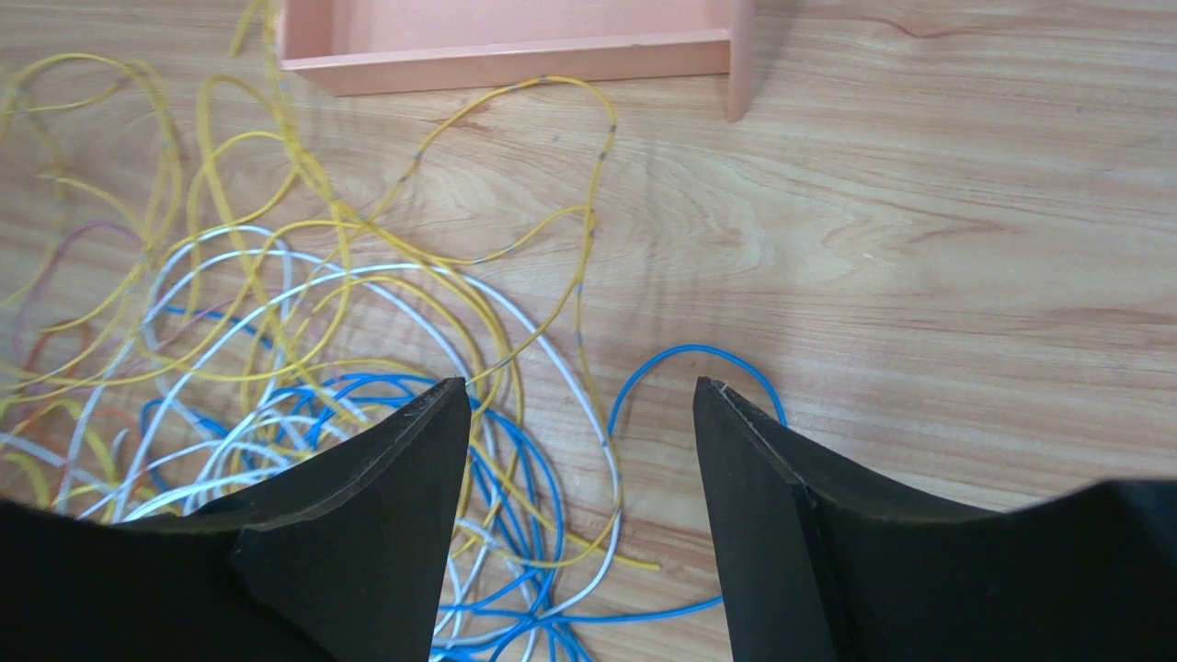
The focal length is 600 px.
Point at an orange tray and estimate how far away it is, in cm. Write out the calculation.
Pixel: (472, 58)
Edges: (281, 60), (751, 60)
Apparent span = 751 - 281 = 470 px
True span ~ 16.5 cm
Depth = focal length * true span / apparent span = 600 * 16.5 / 470 = 21.1 cm
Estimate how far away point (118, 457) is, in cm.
25.5
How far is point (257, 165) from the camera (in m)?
0.249
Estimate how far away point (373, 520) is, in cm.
8.5
